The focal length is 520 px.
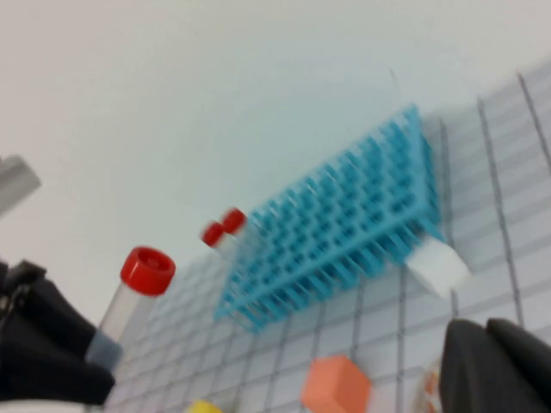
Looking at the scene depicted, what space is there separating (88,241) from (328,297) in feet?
1.73

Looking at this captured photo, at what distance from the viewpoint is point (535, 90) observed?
18.90 inches

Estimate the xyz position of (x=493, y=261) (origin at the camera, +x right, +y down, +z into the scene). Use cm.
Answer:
(16.2, 3.5, 37.8)

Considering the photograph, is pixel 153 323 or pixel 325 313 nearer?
pixel 325 313

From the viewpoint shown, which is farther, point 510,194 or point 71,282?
point 71,282

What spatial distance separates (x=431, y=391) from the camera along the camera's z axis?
1.077 feet

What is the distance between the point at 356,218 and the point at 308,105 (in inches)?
7.67

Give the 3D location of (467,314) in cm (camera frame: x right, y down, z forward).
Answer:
(13.7, 7.0, 36.1)

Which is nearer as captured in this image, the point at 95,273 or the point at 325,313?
the point at 325,313

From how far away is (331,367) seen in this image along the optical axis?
36.6 centimetres

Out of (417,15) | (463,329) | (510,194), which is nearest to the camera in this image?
(463,329)

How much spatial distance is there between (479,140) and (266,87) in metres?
0.24

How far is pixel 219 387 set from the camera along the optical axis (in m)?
0.51

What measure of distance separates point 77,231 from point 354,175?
0.53 metres

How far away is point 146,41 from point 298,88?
0.18 metres

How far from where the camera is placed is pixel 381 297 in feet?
1.43

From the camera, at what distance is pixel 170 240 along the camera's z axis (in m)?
0.81

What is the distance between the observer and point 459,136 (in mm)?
518

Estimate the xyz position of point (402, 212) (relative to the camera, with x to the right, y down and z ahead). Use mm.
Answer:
(112, -1, 437)

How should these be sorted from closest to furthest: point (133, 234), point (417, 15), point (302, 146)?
point (417, 15) < point (302, 146) < point (133, 234)

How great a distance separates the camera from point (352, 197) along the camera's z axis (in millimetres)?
506

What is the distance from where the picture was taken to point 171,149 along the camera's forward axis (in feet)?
2.29

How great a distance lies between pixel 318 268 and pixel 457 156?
0.17m
